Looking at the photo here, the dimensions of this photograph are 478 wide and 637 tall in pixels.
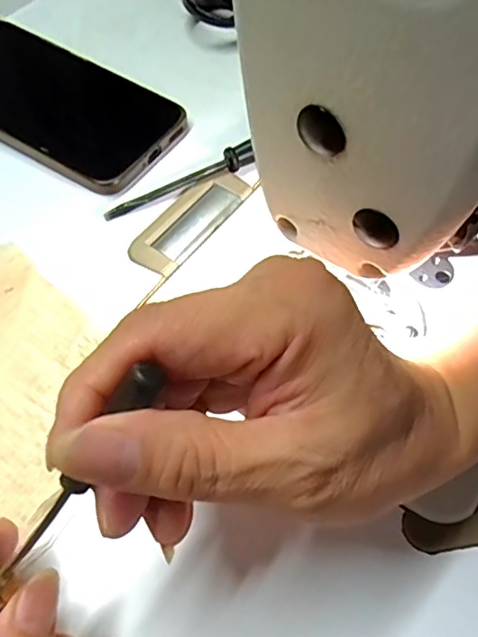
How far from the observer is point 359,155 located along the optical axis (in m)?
0.159

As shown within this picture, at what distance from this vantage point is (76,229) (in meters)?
0.310

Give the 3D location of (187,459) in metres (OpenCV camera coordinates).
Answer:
(-0.013, 0.035, 0.138)

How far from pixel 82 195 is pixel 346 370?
22.2 centimetres

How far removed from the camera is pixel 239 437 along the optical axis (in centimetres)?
14.7

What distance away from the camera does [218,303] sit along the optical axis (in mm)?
148

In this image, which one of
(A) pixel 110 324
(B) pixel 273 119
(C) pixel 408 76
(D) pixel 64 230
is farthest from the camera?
(D) pixel 64 230

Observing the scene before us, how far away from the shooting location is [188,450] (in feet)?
0.455

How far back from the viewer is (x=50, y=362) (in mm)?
266

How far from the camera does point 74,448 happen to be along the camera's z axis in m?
0.134

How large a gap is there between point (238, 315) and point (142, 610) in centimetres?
13.1

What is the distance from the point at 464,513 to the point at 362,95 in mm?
168

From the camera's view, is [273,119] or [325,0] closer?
[325,0]

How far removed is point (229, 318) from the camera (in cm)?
14.6

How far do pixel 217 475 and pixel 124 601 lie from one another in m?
0.105

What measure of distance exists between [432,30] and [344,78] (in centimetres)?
2.7

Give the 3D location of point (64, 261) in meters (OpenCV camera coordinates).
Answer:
(-0.089, -0.029, 0.299)

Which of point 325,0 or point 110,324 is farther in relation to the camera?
point 110,324

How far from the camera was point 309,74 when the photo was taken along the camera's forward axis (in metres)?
0.151

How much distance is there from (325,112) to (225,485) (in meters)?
0.103

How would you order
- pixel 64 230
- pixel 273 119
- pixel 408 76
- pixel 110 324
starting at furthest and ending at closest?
pixel 64 230
pixel 110 324
pixel 273 119
pixel 408 76

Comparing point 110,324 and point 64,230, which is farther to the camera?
point 64,230

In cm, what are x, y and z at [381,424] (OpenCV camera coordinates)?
(4.0, 3.0, 15.7)
